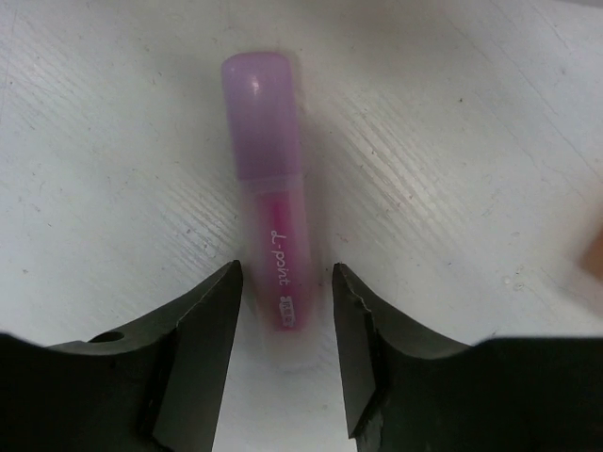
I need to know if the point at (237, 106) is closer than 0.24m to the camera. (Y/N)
Y
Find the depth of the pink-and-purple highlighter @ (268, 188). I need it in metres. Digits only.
0.128
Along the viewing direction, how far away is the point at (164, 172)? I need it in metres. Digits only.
0.142
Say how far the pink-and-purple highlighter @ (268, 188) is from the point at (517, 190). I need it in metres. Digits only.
0.096
